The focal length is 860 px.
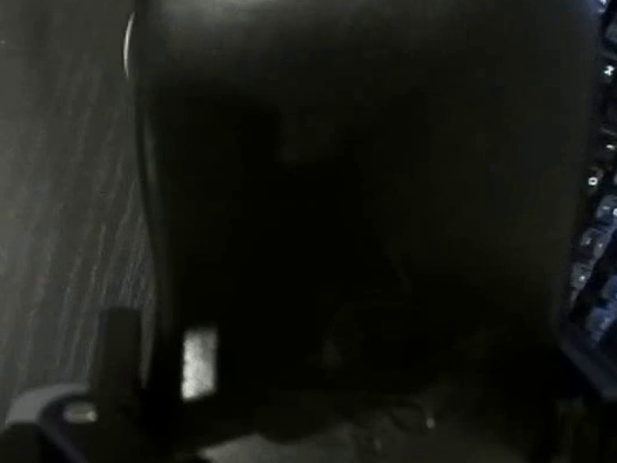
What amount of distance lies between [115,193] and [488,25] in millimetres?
328

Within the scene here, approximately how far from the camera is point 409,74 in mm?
137

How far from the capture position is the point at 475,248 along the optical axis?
14.7 cm

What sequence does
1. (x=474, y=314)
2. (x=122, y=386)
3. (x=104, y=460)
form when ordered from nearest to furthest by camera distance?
(x=104, y=460)
(x=122, y=386)
(x=474, y=314)

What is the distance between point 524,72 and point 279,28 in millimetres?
39

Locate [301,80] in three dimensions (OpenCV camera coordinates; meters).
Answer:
(-0.001, -0.023, 0.134)

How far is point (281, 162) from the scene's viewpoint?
137 millimetres

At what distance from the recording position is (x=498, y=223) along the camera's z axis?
0.481 ft

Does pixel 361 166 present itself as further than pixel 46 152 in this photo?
No

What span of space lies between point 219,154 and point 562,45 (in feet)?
0.18

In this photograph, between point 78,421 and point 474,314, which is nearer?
point 78,421

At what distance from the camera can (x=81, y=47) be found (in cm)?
41.0

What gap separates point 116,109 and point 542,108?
31.3cm

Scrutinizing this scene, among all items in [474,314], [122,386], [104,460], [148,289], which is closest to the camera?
[104,460]

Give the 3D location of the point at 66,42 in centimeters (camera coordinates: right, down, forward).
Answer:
(-11.7, -9.2, 40.8)

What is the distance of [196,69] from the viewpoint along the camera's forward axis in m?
0.13

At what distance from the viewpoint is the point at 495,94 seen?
14.1 cm

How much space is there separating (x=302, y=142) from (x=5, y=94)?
31.4 cm

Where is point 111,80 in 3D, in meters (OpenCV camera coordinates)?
(-0.097, -0.075, 0.418)

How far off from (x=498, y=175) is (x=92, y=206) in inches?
12.88

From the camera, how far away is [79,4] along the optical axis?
1.323 ft

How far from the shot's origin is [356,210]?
0.465 ft

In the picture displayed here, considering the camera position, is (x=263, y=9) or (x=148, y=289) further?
(x=148, y=289)
